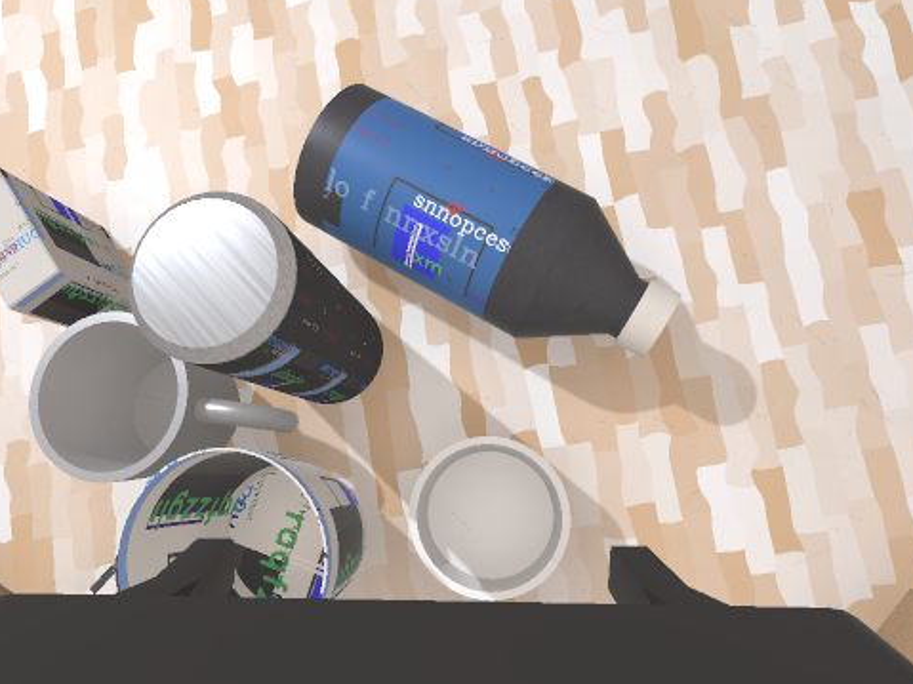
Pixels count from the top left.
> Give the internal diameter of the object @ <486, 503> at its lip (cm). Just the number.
6.3
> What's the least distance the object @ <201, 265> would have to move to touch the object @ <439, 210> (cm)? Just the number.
1.8
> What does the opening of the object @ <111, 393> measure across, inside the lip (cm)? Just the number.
6.2
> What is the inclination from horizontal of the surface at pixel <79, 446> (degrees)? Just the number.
87
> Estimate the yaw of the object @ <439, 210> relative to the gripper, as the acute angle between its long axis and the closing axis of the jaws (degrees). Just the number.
30
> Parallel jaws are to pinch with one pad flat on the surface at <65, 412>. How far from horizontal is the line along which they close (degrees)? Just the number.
3
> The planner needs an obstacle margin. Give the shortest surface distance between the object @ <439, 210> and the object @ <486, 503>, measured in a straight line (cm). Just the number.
4.4
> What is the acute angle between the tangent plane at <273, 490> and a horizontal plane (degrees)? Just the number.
0
